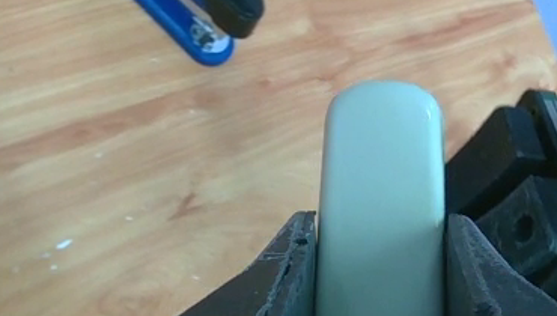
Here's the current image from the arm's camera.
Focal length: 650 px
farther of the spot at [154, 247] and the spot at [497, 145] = spot at [154, 247]
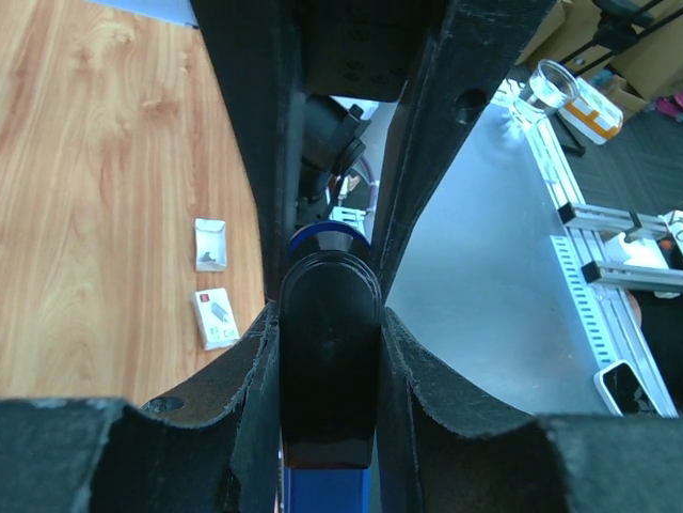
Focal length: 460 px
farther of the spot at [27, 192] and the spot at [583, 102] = spot at [583, 102]
